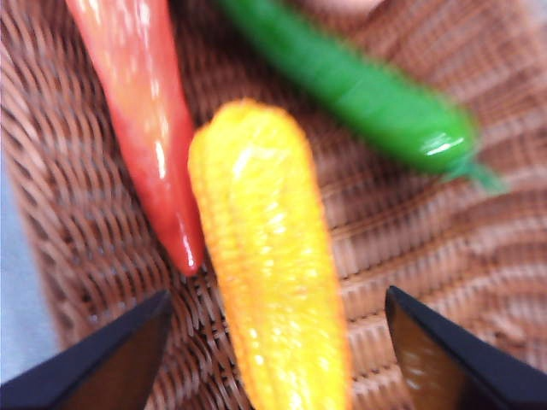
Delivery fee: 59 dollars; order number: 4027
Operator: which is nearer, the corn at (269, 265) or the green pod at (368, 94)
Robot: The corn
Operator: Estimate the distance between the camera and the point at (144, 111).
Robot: 0.158 metres
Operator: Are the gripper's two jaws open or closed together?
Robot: Open, spread apart
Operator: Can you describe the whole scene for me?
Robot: A woven brown container holds a yellow corn cob, a long shiny red item and a long shiny green item, with part of a pale pinkish thing at the top edge. Two dark gripper tips poke in from the bottom of the view, and a blurry grayish-blue surface shows at the left.
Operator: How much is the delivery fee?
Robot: The delivery fee is 59 dollars.
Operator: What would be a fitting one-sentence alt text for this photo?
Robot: A gripper reaches over a woven brown basket holding colorful vegetable-shaped items.
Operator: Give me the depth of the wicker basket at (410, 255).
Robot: 0.186 metres
